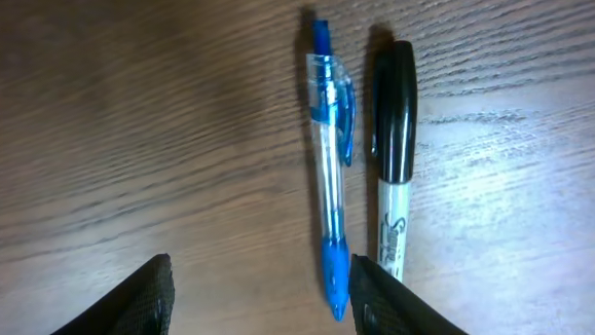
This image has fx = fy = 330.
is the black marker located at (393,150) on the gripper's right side yes
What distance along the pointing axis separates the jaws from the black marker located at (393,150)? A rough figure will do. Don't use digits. four centimetres
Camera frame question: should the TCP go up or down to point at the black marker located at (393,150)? up
